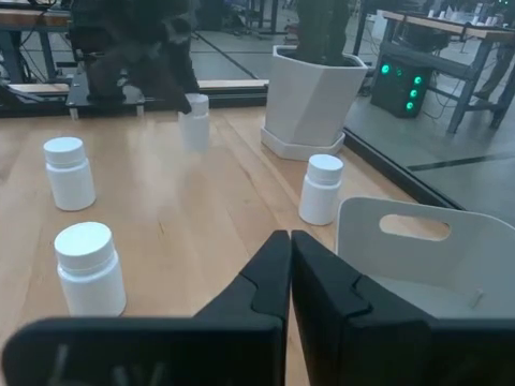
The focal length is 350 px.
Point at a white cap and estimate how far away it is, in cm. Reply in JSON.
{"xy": [325, 165], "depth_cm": 36.2}
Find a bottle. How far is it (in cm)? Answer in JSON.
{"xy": [89, 267], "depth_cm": 23.2}
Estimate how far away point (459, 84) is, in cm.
336.9
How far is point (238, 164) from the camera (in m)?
0.493
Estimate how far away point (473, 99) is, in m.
3.362
